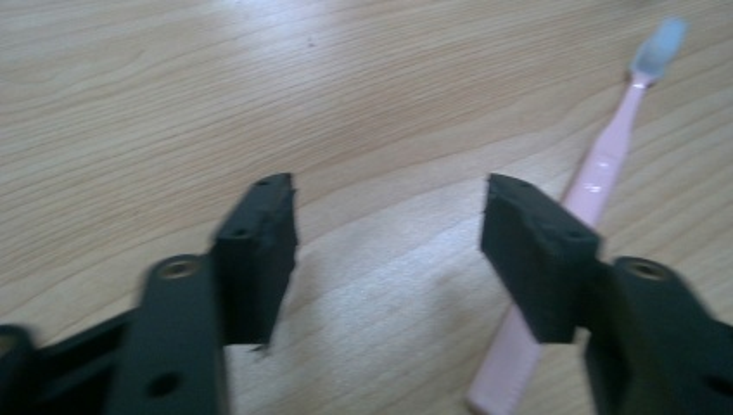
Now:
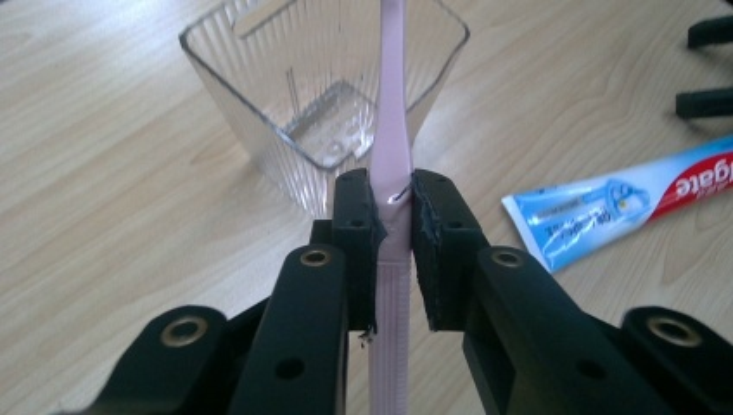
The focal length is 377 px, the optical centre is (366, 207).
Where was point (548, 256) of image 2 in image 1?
out of view
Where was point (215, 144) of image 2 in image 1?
out of view
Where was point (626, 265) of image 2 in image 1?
out of view
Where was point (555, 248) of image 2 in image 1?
out of view
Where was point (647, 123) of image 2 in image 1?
out of view
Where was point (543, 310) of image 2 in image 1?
on the gripper
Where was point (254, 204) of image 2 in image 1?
out of view
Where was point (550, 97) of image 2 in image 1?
out of view
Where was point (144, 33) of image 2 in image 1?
out of view
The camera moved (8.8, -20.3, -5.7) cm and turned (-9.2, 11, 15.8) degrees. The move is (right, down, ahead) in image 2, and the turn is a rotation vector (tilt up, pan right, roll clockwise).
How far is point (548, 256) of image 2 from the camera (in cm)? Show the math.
In image 1: out of view, so can't triangulate
Depth ~ 24.7 cm
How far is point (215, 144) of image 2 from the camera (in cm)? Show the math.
In image 1: out of view, so can't triangulate
Depth ~ 26.9 cm
